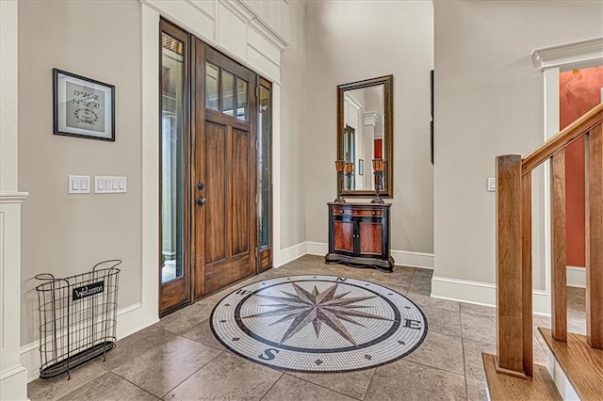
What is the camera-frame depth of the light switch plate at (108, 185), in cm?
211.5
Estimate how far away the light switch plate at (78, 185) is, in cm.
193.8
